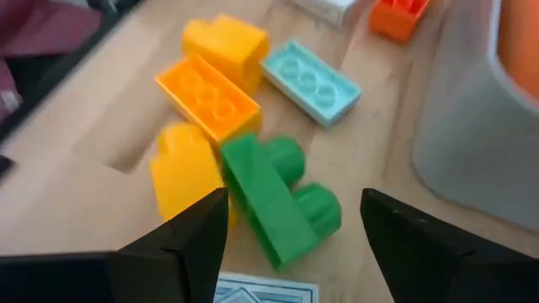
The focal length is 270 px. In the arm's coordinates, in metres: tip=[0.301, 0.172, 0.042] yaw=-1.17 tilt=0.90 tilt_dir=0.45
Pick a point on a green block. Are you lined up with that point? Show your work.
Green block: at (282, 202)
Going straight down, the gripper lands at: (296, 208)
Offset right in the picture ≈ -0.006 m
Offset up in the picture ≈ 0.002 m
Picture right, in the arm's axes = (cos(yaw), sin(yaw)) = (cos(-1.17), sin(-1.17)) = (0.390, -0.921)
Picture up, in the arm's axes = (-sin(yaw), cos(yaw)) = (0.921, 0.390)
Move = offset right * picture right + offset up * picture up = -0.006 * (0.390, -0.921) + 0.002 * (0.921, 0.390) = (0.000, 0.006) m
Target = tip + move = (0.301, 0.172) + (0.000, 0.006) = (0.301, 0.178) m
Distance to move = sqrt(0.000^2 + 0.006^2) = 0.006 m
Lined up (within 0.02 m)? 0.006 < 0.02, so yes
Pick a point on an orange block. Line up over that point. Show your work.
Orange block: at (206, 97)
Going straight down, the gripper lands at: (296, 208)
Offset right in the picture ≈ -0.049 m
Offset up in the picture ≈ 0.069 m
Picture right, in the arm's axes = (cos(yaw), sin(yaw)) = (cos(-1.17), sin(-1.17)) = (0.390, -0.921)
Picture up, in the arm's axes = (-sin(yaw), cos(yaw)) = (0.921, 0.390)
Move = offset right * picture right + offset up * picture up = -0.049 * (0.390, -0.921) + 0.069 * (0.921, 0.390) = (0.044, 0.072) m
Target = tip + move = (0.301, 0.172) + (0.044, 0.072) = (0.345, 0.244) m
Distance to move = sqrt(0.044^2 + 0.072^2) = 0.084 m
Already lined up (within 0.02 m)? 0.084 >= 0.02, so no
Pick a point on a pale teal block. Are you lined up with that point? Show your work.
Pale teal block: at (310, 80)
Going straight down, the gripper lands at: (296, 208)
Offset right in the picture ≈ 0.013 m
Offset up in the picture ≈ 0.090 m
Picture right, in the arm's axes = (cos(yaw), sin(yaw)) = (cos(-1.17), sin(-1.17)) = (0.390, -0.921)
Picture up, in the arm's axes = (-sin(yaw), cos(yaw)) = (0.921, 0.390)
Move = offset right * picture right + offset up * picture up = 0.013 * (0.390, -0.921) + 0.090 * (0.921, 0.390) = (0.088, 0.023) m
Target = tip + move = (0.301, 0.172) + (0.088, 0.023) = (0.389, 0.195) m
Distance to move = sqrt(0.088^2 + 0.023^2) = 0.091 m
Lined up (within 0.02 m)? 0.091 >= 0.02, so no
